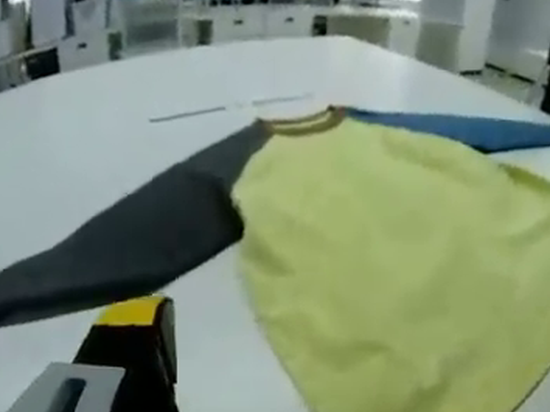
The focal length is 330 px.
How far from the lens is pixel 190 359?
191 mm

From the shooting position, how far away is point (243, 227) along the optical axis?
0.284 meters

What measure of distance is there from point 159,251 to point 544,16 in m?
5.267

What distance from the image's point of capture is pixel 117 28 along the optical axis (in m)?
1.881

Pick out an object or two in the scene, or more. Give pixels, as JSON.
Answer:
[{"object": "wide white tabletop", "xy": [42, 139]}, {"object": "thin brownish collar band", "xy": [306, 123]}]

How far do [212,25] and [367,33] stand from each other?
5.289 ft

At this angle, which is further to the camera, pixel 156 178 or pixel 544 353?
pixel 156 178

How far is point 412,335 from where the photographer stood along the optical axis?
189 millimetres

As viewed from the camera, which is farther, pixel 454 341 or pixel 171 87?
pixel 171 87

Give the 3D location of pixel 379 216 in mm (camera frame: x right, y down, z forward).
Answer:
(93, 11, 285)

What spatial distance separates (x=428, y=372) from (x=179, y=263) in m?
0.192

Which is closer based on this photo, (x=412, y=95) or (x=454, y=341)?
(x=454, y=341)

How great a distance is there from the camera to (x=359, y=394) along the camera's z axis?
163 millimetres

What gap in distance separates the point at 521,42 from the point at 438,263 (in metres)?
5.191

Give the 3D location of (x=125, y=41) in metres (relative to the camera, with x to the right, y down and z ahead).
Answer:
(-1.127, -1.060, 1.940)

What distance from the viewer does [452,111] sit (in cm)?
50.7

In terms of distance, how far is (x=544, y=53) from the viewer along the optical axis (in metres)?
1.499

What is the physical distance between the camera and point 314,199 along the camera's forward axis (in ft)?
1.002
